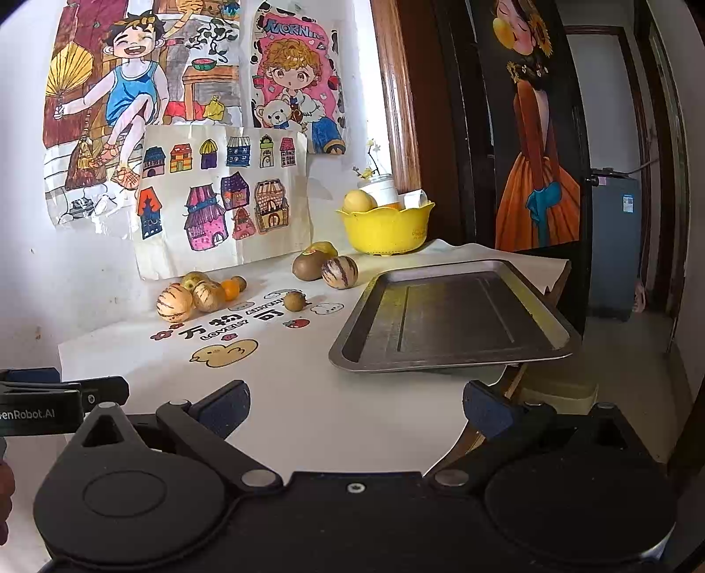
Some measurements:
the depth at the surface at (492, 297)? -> 14.5 inches
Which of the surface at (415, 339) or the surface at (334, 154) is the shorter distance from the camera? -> The surface at (415, 339)
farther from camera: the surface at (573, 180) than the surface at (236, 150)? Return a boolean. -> True
